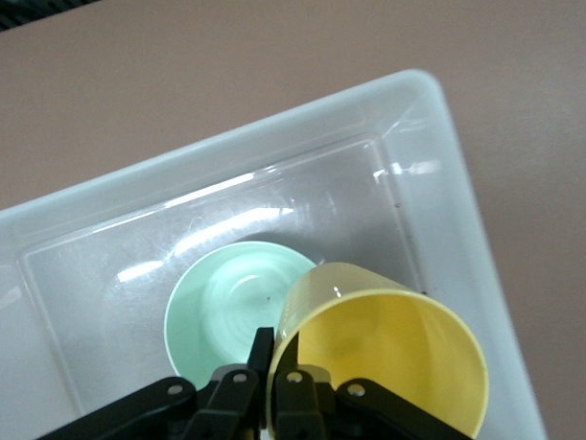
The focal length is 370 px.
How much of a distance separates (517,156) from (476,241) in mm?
133

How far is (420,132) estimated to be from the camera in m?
0.21

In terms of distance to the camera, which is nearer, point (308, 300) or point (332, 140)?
point (308, 300)

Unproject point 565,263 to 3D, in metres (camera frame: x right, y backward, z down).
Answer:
(0.214, -0.285, 0.034)

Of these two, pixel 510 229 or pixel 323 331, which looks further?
pixel 510 229

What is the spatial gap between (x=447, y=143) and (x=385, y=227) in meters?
0.11

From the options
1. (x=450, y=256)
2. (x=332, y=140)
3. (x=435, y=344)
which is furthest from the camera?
(x=332, y=140)

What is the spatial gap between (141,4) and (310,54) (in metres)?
0.14

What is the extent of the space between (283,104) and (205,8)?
0.10 metres

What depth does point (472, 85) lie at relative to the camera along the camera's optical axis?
281mm

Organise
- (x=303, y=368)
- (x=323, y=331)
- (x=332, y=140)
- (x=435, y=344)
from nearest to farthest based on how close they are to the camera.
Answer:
(x=303, y=368) < (x=435, y=344) < (x=323, y=331) < (x=332, y=140)

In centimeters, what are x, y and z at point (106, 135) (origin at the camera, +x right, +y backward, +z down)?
(-14.5, -29.1, -6.6)

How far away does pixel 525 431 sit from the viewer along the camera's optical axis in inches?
7.94

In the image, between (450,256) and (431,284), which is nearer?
(450,256)

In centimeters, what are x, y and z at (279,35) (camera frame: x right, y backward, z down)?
(-1.0, -28.4, -14.1)

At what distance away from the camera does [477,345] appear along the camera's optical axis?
13.0 cm

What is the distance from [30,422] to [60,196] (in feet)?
0.73

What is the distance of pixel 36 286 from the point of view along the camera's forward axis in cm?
29.4

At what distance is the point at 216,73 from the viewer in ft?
0.94

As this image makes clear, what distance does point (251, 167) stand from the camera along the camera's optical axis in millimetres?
279

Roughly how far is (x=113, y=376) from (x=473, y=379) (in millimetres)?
274

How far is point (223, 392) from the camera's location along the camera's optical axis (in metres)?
0.11

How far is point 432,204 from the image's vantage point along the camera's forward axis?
0.753 feet
